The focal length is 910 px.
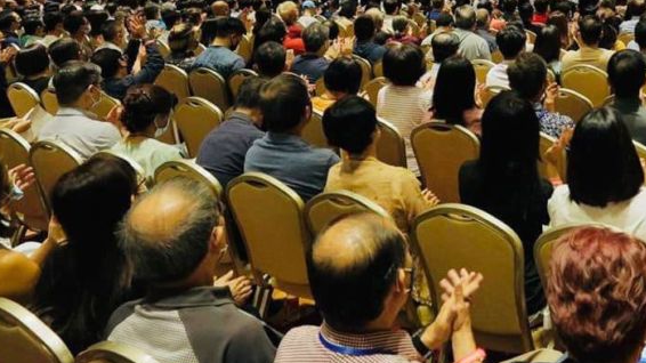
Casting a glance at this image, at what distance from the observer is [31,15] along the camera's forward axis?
10.9 meters

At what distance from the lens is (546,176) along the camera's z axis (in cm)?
456

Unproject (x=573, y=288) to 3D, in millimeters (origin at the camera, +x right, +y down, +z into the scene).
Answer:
(497, 212, 1776)

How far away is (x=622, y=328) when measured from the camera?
5.64 feet

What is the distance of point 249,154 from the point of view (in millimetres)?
4493

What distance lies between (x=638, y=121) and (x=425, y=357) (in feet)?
8.39

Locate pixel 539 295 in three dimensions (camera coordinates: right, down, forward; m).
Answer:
(0.84, 0.44, 3.49)

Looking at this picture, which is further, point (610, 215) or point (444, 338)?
point (610, 215)

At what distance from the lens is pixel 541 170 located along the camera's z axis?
4.56 m

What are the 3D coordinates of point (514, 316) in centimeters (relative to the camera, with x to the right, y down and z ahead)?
(70, 49, 328)

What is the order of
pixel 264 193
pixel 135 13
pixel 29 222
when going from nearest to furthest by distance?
pixel 264 193
pixel 29 222
pixel 135 13

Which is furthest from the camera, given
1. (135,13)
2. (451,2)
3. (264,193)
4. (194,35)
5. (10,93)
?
(451,2)

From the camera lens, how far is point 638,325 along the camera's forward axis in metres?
1.73

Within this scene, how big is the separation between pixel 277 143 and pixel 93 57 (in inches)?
158

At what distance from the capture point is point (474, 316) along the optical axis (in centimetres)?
339

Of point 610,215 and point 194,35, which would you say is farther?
point 194,35

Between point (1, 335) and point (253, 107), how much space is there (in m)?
2.84

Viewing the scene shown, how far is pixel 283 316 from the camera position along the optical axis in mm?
4778

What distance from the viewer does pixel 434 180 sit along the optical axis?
5018 mm

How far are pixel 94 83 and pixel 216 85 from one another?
2225 mm

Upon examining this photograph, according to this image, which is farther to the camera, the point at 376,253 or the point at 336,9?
the point at 336,9

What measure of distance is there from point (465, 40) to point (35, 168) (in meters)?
5.04

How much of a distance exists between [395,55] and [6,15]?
6480 mm
